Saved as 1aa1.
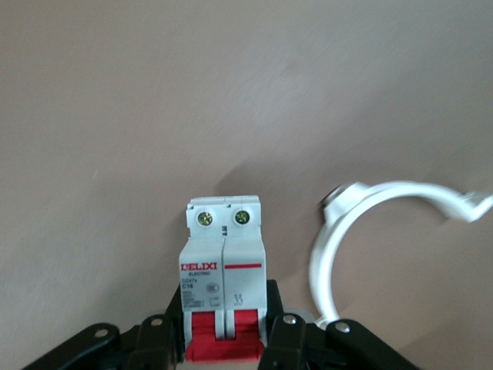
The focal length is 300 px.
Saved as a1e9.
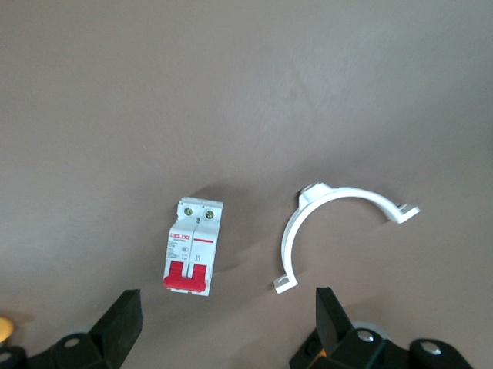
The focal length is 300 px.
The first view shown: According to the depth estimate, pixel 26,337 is twenty centimetres from the camera.
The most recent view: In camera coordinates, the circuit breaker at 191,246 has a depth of twenty-three centimetres.
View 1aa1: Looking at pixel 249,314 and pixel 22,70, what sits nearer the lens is pixel 249,314.
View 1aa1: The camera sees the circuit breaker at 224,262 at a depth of twelve centimetres.
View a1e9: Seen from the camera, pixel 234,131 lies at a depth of twenty-eight centimetres.
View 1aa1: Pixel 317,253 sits twenty centimetres from the camera.
